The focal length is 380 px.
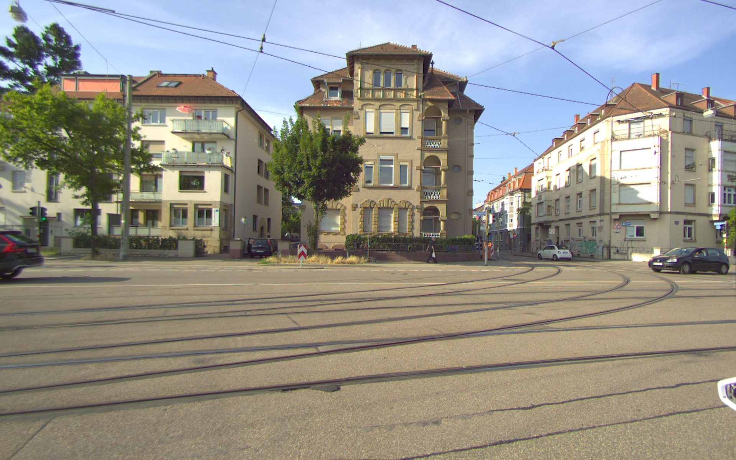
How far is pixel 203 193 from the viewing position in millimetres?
30796

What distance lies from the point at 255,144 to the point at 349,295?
110ft

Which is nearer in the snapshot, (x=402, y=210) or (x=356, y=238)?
(x=356, y=238)

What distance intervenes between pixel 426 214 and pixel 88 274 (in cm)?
2499

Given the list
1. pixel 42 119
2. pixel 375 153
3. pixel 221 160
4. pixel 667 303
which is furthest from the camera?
pixel 221 160

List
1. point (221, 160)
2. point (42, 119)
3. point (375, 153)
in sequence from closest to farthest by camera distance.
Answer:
point (42, 119)
point (375, 153)
point (221, 160)

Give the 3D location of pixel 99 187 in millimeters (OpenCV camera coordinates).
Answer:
(-17302, -2788, 24095)

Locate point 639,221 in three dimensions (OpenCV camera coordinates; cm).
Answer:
(2689, -105, 3781)

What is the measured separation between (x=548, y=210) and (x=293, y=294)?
2053 inches

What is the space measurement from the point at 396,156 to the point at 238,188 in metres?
15.0

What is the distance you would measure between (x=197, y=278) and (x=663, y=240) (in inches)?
1641

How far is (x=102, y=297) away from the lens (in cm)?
838

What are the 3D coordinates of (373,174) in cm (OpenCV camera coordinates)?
(19, -452, 3057)

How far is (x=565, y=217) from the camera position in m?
48.1

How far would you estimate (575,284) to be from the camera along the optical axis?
489 inches

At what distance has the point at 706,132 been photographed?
38.3 m

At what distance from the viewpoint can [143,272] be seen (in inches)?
507

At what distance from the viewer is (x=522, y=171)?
226ft

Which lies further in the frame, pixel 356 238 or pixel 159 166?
pixel 159 166

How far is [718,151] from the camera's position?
37.2 metres

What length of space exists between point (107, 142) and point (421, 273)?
21.7m

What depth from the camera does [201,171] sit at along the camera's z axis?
102ft
